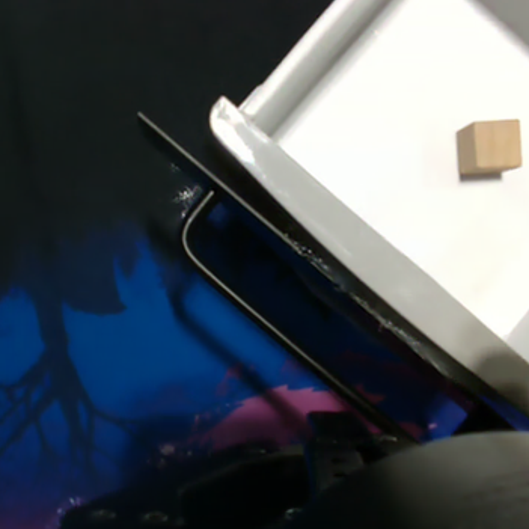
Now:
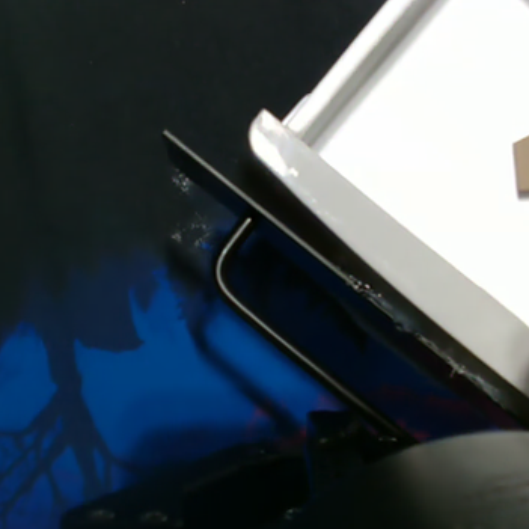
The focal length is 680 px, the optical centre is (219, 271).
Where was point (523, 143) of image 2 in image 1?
[464, 132]
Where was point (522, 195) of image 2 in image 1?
[463, 179]
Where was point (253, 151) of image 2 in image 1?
[214, 133]
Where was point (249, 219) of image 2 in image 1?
[212, 192]
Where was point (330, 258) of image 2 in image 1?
[280, 227]
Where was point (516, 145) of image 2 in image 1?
[458, 133]
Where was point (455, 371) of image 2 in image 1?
[384, 326]
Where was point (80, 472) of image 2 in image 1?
[65, 423]
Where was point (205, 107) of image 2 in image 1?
[187, 92]
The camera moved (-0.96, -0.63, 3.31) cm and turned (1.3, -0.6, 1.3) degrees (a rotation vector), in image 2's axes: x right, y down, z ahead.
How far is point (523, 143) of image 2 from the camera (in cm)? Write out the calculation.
Match in image 1: (464, 132)
Lens distortion: small
Corrected for the turn = (464, 132) rotated by (-1.3, 0.6, -1.3) degrees = (468, 142)
Parallax in x = 468 - 523 = -55 px
Pixels from centre = 468 - 219 = 249 px
Depth = (focal length * move right - pixels from centre * move ahead) / parallax = (680 * (-0.96) - 249 * 3.31) / (-55) = (-652.8 - 824.19) / (-55) = -1476.99 / (-55) = 26.9 cm
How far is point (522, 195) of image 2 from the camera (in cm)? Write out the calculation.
Match in image 1: (463, 179)
Lens distortion: small
Corrected for the turn = (463, 179) rotated by (-1.3, 0.6, -1.3) degrees = (468, 189)
Parallax in x = 468 - 522 = -54 px
Pixels from centre = 468 - 219 = 249 px
Depth = (focal length * move right - pixels from centre * move ahead) / parallax = (680 * (-0.96) - 249 * 3.31) / (-54) = (-652.8 - 824.19) / (-54) = -1476.99 / (-54) = 27.4 cm
